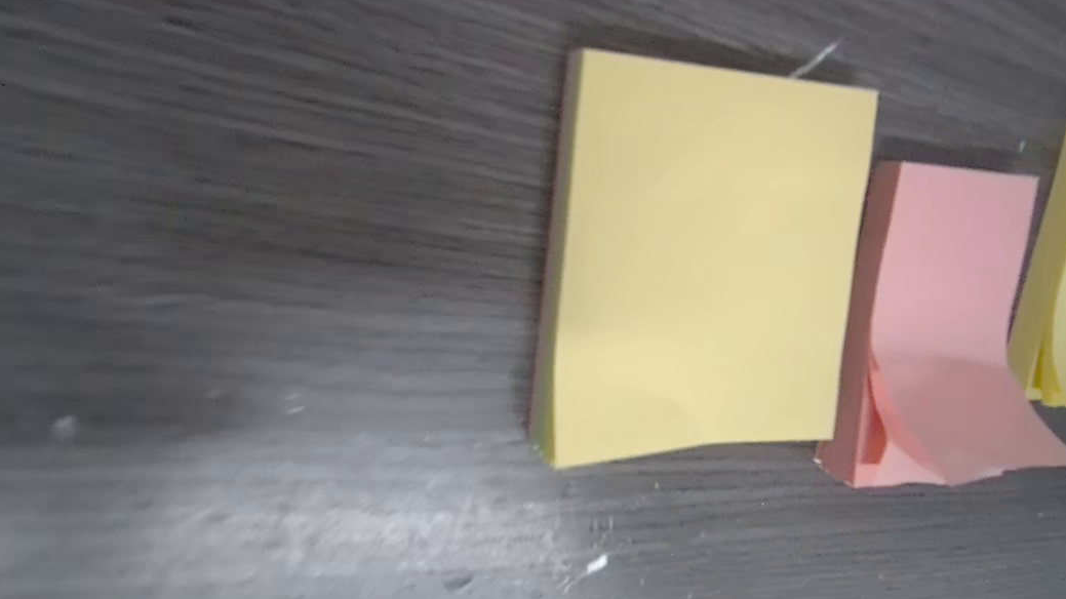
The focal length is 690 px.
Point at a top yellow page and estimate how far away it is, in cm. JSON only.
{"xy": [716, 167], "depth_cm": 13.8}
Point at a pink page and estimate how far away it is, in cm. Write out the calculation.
Pixel: (936, 407)
Endpoints: (942, 167), (950, 483)
Size in pixels = √((950 - 942)² + (483 - 167)²) = 316 px
Physical size ≈ 7.0 cm
Depth = focal length × physical size / size in pixels = 690 × 7.0 / 316 = 15.3 cm
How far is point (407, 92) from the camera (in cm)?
12.1
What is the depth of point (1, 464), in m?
0.11
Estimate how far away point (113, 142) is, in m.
0.11
